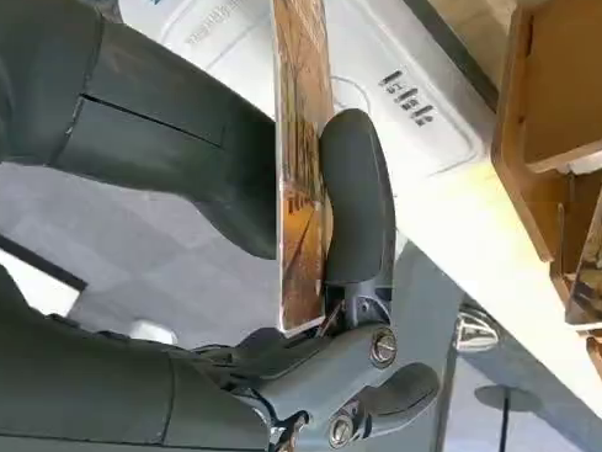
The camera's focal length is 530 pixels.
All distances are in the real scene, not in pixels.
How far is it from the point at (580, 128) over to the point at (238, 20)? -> About 11.3 cm
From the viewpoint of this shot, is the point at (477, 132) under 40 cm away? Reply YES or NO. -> YES
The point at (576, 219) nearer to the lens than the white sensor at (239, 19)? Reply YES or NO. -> YES
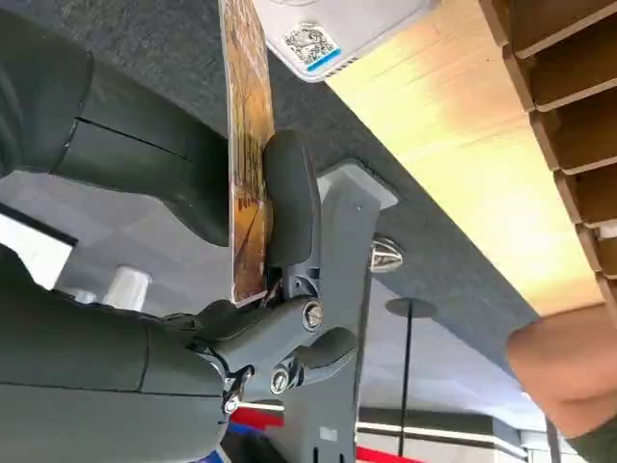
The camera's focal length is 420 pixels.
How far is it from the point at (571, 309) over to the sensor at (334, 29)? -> About 45.9 cm
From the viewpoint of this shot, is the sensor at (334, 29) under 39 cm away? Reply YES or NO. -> YES
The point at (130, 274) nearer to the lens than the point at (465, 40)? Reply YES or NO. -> NO
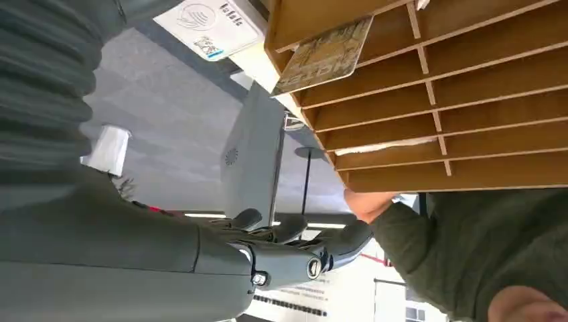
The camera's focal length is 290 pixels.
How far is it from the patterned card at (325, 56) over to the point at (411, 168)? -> About 15.8 cm
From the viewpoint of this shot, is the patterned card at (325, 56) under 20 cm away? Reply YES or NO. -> YES
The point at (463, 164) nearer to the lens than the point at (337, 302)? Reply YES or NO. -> YES
